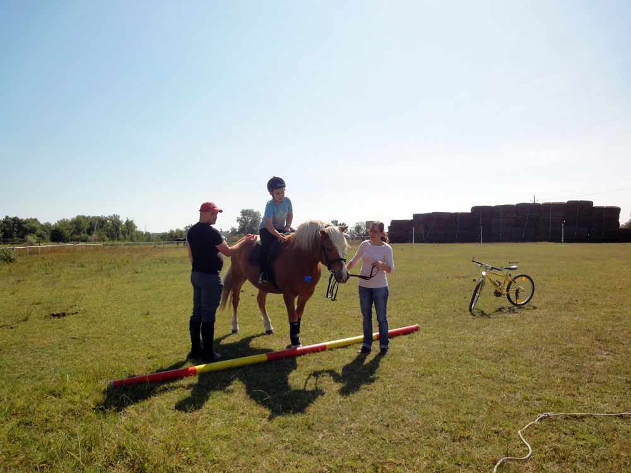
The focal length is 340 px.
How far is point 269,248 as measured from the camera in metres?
5.99

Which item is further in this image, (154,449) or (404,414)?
(404,414)

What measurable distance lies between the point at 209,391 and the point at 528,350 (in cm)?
484

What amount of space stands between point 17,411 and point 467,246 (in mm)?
34561

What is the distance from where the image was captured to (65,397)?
396 cm

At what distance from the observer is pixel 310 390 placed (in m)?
4.24

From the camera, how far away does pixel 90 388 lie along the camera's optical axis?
4.17m

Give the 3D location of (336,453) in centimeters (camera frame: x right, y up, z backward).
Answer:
(18, -189, -300)

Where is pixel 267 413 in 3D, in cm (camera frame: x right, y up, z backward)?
(-52, -191, -370)

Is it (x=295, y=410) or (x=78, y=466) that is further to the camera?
(x=295, y=410)

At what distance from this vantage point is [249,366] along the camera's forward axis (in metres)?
5.07

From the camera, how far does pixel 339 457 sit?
2.95m

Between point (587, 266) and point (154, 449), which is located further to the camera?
point (587, 266)

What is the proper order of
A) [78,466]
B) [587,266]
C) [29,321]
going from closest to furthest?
1. [78,466]
2. [29,321]
3. [587,266]

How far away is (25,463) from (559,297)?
11069 mm

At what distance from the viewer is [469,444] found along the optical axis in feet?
10.1

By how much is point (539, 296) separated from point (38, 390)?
35.8 feet

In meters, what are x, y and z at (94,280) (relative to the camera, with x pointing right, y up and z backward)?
(-9.33, -1.88, -14.50)

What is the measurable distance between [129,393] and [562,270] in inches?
633

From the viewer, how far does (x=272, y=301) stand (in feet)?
33.7

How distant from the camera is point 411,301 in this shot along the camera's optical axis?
31.0 ft

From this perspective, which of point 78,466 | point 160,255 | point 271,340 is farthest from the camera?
point 160,255

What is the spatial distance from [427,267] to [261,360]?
13603 millimetres
